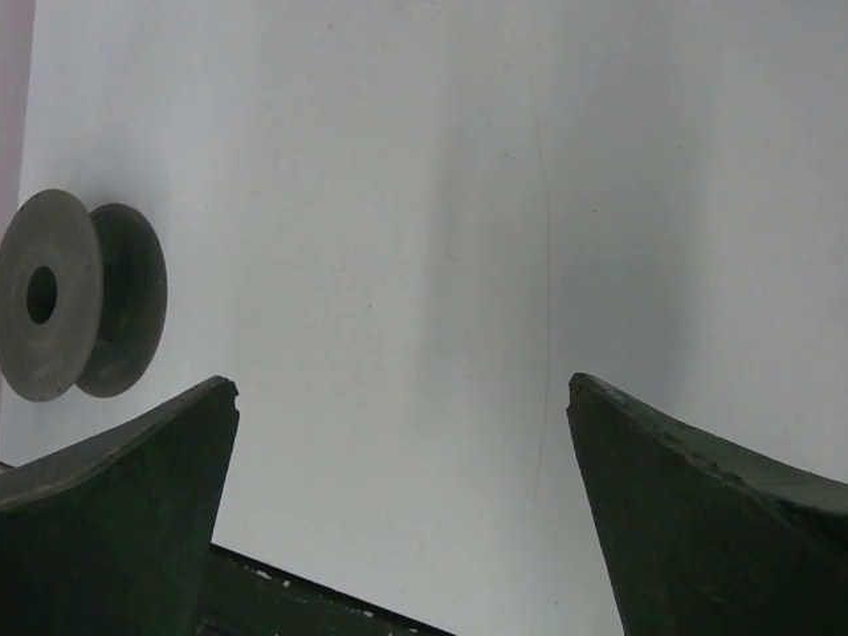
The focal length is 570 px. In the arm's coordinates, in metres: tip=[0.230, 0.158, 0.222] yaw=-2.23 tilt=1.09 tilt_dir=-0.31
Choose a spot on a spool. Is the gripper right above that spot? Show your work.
Spool: at (81, 284)
Spot straight below the gripper: (604, 382)
Error right in the picture ≈ -0.415 m
Error up in the picture ≈ 0.081 m
Picture right, in the arm's axes = (cos(yaw), sin(yaw)) = (cos(-2.23), sin(-2.23)) = (-0.612, -0.790)
Picture up, in the arm's axes = (-sin(yaw), cos(yaw)) = (0.790, -0.612)
Move = error right · picture right + error up · picture up = -0.415 · (-0.612, -0.790) + 0.081 · (0.790, -0.612) = (0.318, 0.278) m
Target = tip + move = (0.230, 0.158) + (0.318, 0.278) = (0.548, 0.436) m
Distance to move = √(0.318² + 0.278²) = 0.422 m
Lined up (within 0.02 m)? 0.422 ≥ 0.02, so no
